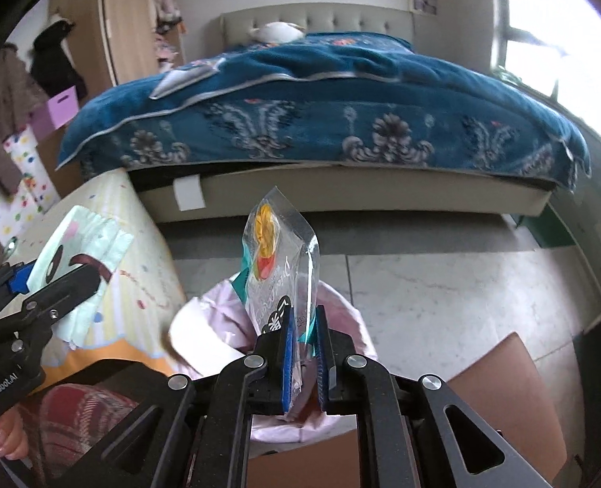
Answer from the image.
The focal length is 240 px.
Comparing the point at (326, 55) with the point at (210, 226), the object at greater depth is the point at (210, 226).
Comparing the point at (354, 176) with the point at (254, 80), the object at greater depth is the point at (354, 176).
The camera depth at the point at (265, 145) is 512 mm.
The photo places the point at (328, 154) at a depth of 528 mm.
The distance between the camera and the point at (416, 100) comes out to 412 mm.
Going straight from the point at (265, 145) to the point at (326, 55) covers 242 mm.
